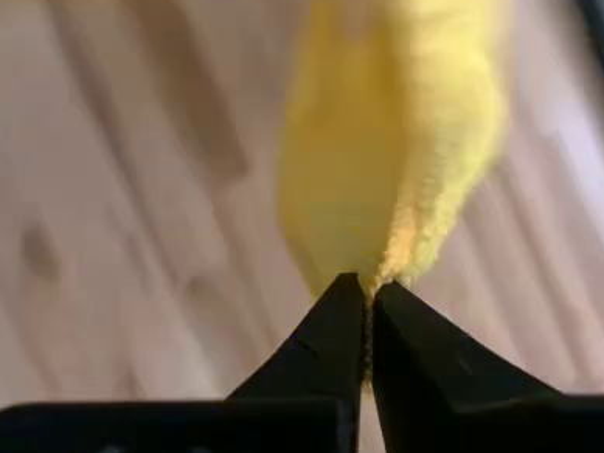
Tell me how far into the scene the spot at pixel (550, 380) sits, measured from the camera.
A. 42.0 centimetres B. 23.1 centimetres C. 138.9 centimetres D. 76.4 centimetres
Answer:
A
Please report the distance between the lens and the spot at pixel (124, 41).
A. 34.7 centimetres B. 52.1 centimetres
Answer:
A
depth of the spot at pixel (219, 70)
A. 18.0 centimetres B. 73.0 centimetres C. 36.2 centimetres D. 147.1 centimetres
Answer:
C
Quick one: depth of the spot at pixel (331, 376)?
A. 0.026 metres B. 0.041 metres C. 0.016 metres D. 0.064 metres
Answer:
D
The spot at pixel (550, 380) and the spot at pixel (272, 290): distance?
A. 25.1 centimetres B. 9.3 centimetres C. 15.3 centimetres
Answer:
A
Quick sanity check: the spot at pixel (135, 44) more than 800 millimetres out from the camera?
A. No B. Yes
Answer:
A
